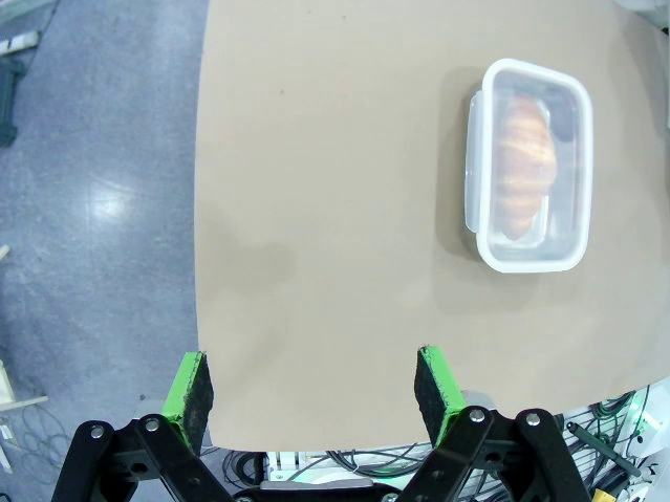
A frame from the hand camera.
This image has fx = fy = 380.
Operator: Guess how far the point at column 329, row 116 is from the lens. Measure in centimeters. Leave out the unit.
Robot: 33.5
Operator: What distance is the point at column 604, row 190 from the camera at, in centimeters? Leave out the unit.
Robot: 38.8
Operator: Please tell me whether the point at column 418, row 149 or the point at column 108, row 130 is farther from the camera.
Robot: point at column 108, row 130
